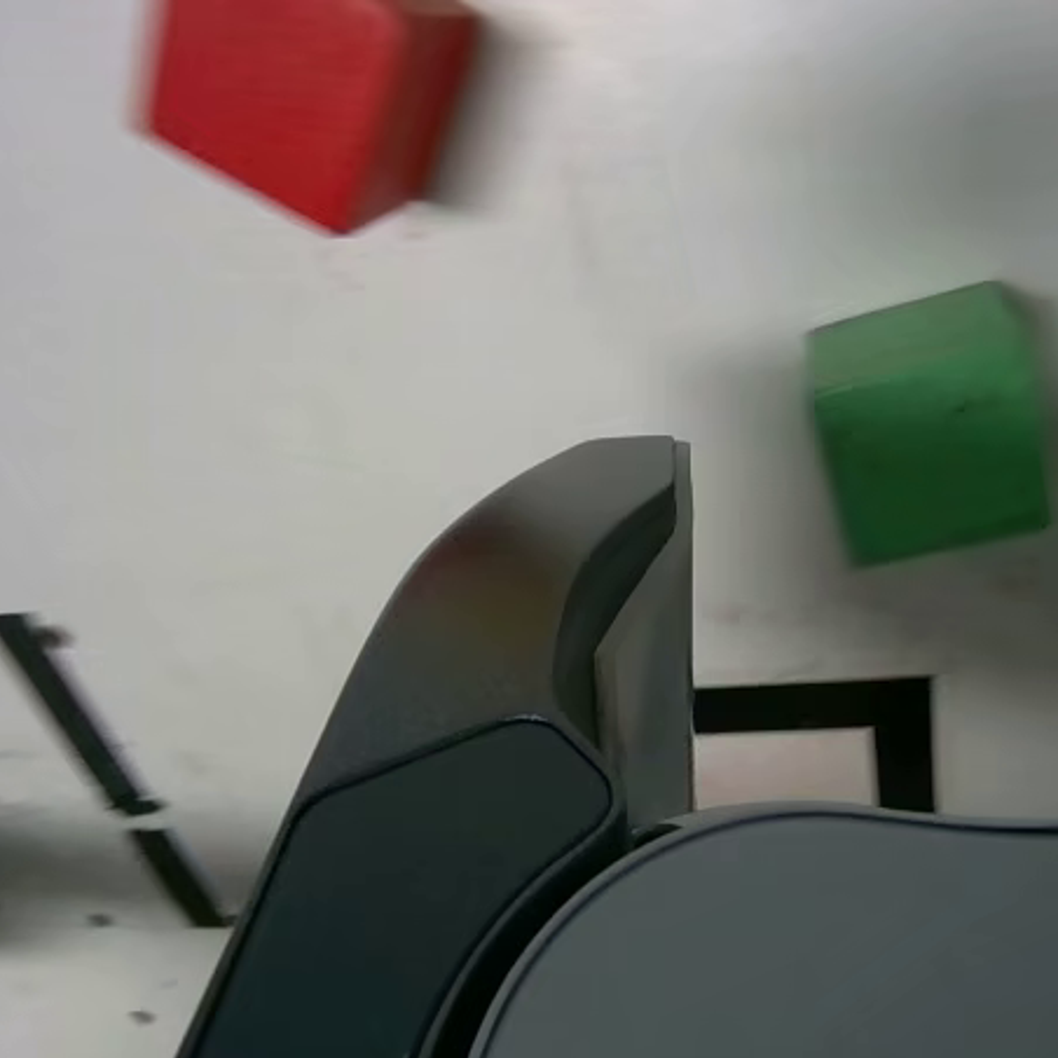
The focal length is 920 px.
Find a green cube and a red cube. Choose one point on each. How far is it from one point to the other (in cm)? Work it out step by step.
Green cube: at (932, 422), depth ~ 15.8 cm
Red cube: at (307, 97), depth ~ 15.2 cm
Gap across the image ~ 11.9 cm
Depth gap = 15.8 - 15.2 = 0.6 cm
Straight-line distance = sqrt(gap across the image**2 + depth gap**2) = sqrt(11.9**2 + 0.6**2) = 11.9 cm
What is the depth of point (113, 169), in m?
0.200
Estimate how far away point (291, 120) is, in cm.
15.5
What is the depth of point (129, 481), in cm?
24.5
